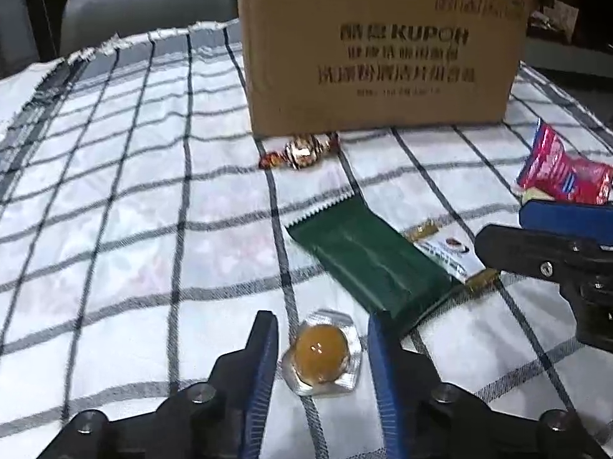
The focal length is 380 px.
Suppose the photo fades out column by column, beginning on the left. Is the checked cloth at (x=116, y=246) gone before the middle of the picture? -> yes
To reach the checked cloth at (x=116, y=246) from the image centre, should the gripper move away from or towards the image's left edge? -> towards
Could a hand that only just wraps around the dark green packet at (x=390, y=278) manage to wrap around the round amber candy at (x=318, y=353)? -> yes
